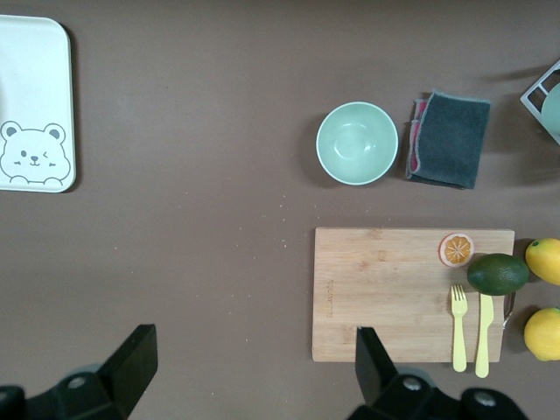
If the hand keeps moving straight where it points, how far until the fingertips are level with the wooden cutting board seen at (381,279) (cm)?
39.4 cm
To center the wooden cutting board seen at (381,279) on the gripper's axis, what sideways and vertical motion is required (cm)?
right: 18.2 cm, then down: 10.1 cm
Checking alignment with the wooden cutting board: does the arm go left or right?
right
